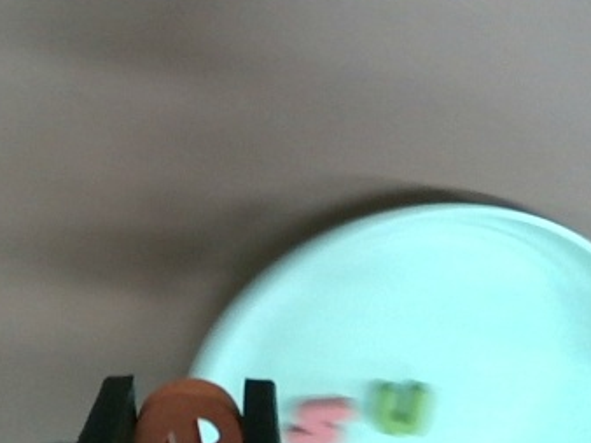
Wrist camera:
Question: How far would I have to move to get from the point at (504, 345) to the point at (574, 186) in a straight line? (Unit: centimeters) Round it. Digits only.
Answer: 7

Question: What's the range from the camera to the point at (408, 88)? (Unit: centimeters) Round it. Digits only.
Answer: 26

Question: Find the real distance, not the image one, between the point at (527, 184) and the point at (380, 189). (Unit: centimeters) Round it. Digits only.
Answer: 6

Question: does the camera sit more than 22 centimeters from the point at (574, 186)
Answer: yep

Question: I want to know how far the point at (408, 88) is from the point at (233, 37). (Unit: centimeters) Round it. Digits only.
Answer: 7

